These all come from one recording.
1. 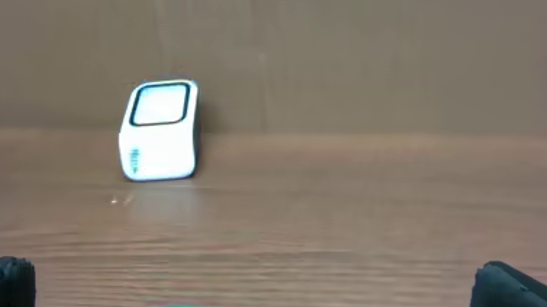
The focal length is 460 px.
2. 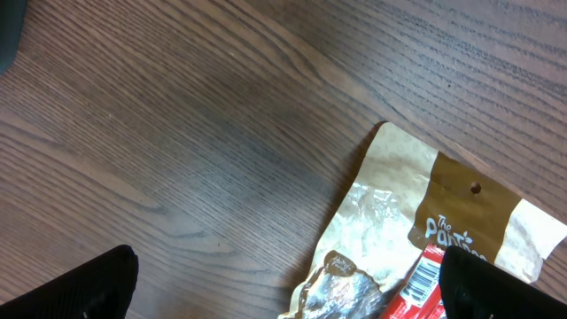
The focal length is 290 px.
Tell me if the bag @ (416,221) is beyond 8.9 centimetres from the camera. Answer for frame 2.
Yes.
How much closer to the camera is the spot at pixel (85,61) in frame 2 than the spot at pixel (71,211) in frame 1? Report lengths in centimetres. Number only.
30.9
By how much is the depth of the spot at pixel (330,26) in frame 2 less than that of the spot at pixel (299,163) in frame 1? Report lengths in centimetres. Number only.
39.4
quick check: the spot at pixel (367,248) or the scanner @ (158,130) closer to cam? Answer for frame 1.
spot at pixel (367,248)
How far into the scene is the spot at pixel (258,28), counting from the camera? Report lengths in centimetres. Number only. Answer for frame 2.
18.2
